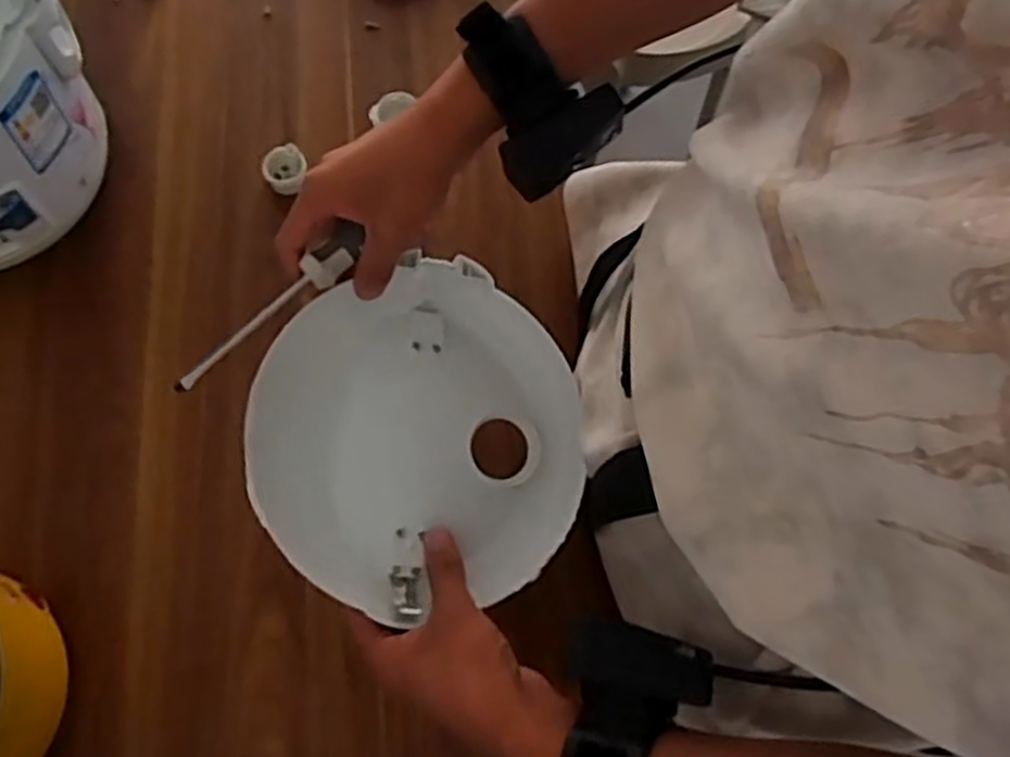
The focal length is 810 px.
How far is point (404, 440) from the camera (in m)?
0.482
